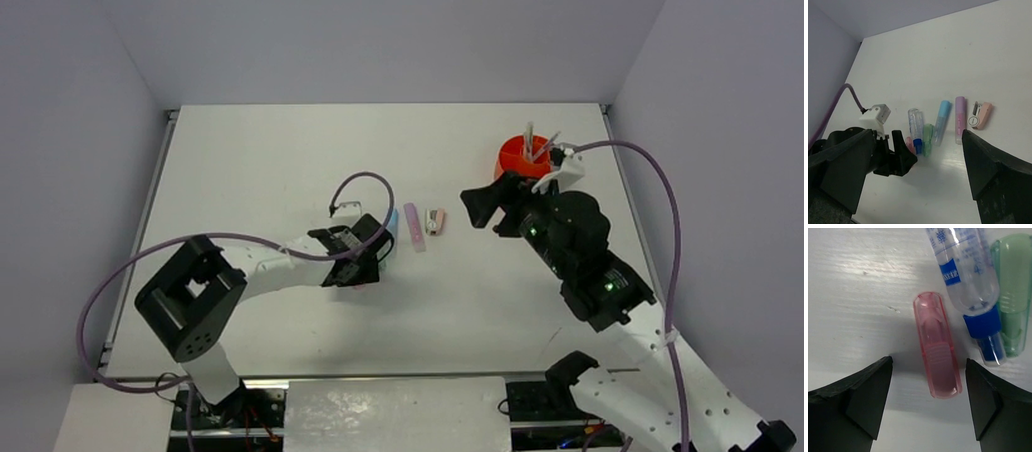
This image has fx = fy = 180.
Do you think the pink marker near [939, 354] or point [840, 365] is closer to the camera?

the pink marker near [939, 354]

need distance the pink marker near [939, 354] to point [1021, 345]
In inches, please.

2.5 inches

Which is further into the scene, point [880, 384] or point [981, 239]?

point [880, 384]

